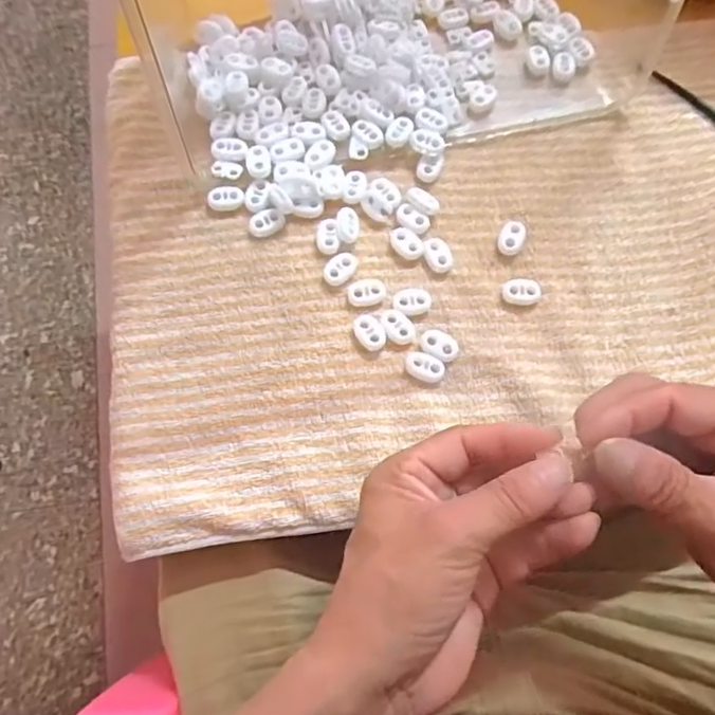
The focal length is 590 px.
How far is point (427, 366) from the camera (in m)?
0.334
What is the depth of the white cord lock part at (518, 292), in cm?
35.3
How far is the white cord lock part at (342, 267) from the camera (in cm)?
35.4
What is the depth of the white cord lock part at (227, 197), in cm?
36.7
